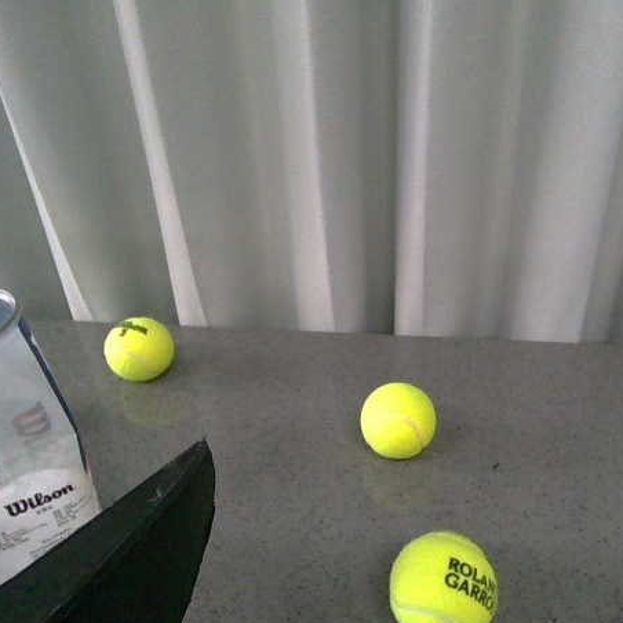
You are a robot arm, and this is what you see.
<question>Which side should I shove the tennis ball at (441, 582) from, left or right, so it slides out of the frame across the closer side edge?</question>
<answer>Left.</answer>
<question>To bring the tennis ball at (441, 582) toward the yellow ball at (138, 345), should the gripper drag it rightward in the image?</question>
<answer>No.</answer>
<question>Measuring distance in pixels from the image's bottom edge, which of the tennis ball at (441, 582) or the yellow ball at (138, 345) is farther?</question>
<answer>The yellow ball.</answer>
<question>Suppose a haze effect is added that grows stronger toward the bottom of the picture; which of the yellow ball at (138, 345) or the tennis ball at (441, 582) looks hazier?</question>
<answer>The tennis ball.</answer>
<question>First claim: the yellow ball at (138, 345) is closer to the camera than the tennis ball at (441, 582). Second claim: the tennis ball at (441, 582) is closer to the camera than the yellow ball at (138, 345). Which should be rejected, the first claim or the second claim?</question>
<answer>The first claim.</answer>
